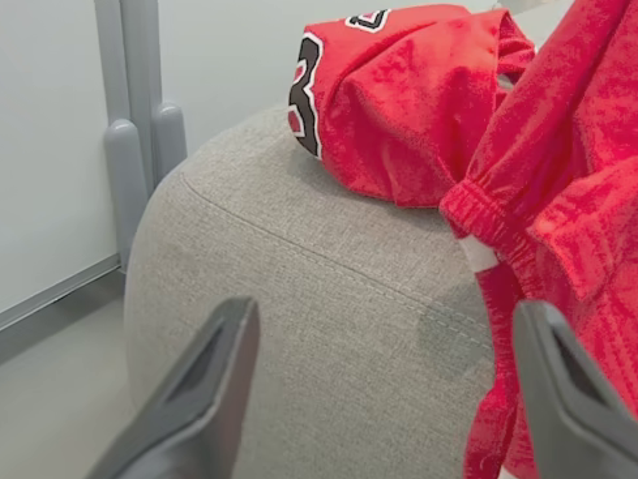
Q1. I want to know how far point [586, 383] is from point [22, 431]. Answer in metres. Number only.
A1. 0.668

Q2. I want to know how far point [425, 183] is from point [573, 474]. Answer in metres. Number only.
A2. 0.281

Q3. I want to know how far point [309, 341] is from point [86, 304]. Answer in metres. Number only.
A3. 0.527

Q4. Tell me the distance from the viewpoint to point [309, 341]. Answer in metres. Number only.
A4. 0.360

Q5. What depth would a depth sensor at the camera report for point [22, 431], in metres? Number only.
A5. 0.640

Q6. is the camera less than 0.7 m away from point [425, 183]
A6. Yes

